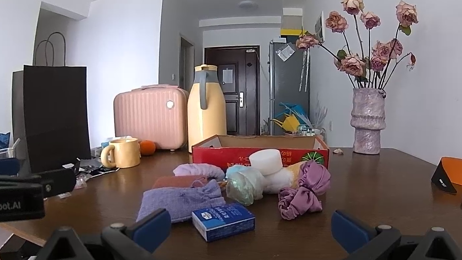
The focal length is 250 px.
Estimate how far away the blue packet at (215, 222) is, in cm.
34.3
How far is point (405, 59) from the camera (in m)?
0.824
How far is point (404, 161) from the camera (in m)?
0.709
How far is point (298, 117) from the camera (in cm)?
297.2
